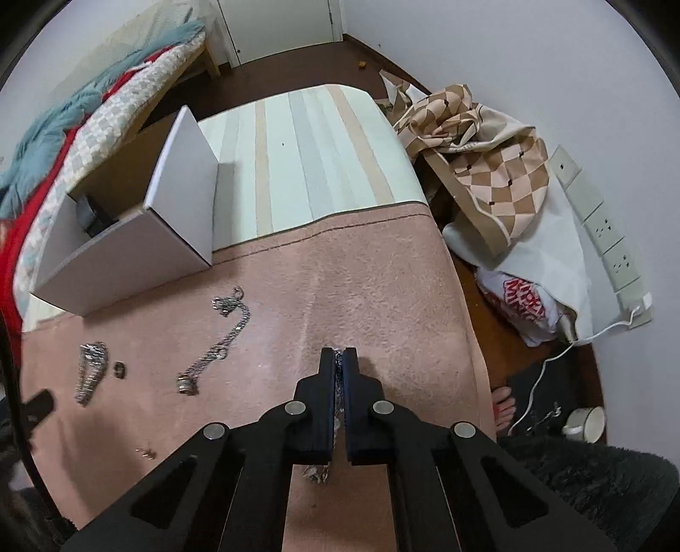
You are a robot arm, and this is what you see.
- What depth does the camera see the box at (x=127, y=251) at, in millimeters? Just the number.
= 118
- Would you say the spot at pixel (x=515, y=167) lies more than 200 mm from where the camera is? (yes/no)
= Yes.
- Estimate depth: the spot at pixel (x=157, y=369). [millimeters] Just the number.
= 141
- Which object has the greater depth, the spot at pixel (x=201, y=110) or the pink blanket at (x=361, y=276)?
= spot at pixel (x=201, y=110)
- What's the depth of the spot at pixel (x=134, y=253) in this frame, in millimeters? Just the number.
= 123
